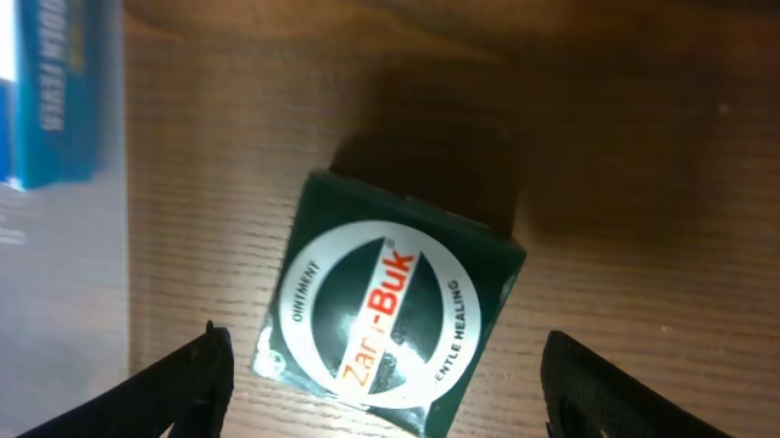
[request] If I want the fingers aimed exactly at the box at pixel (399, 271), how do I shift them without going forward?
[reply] The move is 0.3 cm right and 1.7 cm up.
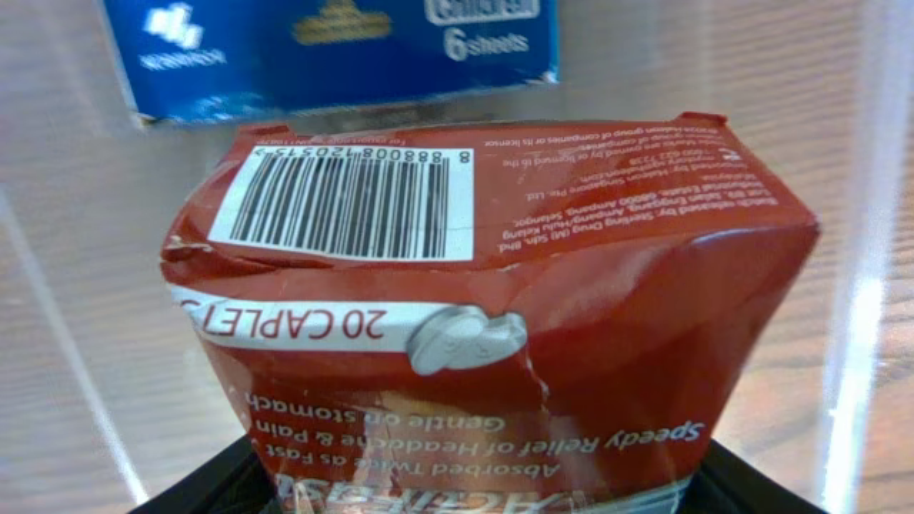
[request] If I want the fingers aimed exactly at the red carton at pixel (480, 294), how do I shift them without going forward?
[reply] The move is 0.3 cm right and 4.6 cm up.
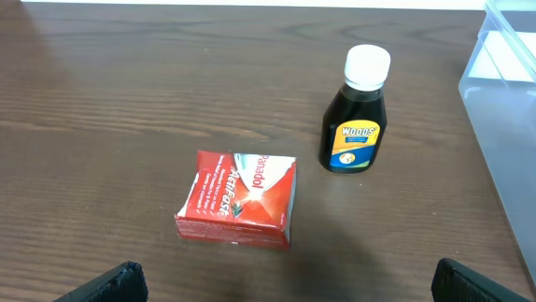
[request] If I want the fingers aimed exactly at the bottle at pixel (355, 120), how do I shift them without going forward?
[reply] The move is 5.7 cm right and 0.2 cm up.
